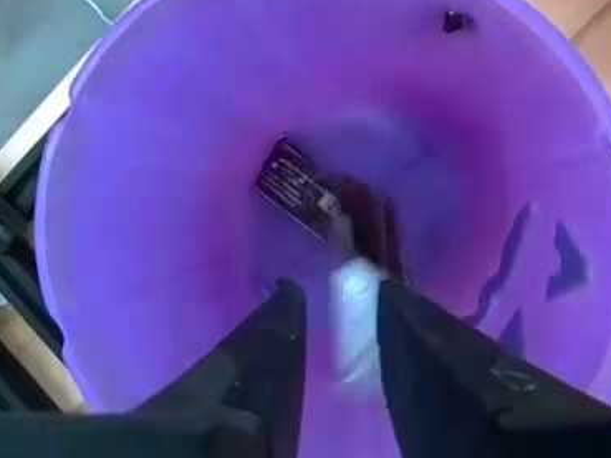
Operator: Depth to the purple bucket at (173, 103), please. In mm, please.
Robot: That's 193 millimeters.
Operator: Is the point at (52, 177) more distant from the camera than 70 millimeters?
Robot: yes
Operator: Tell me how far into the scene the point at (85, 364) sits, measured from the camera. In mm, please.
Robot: I'd estimate 166 millimeters.
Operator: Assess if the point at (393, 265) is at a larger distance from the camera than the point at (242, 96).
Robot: yes
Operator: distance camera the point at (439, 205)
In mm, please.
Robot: Somewhere near 264 millimeters.
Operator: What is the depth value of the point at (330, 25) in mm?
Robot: Its depth is about 184 millimeters.
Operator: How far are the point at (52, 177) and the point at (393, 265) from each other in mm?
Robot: About 160 millimeters.
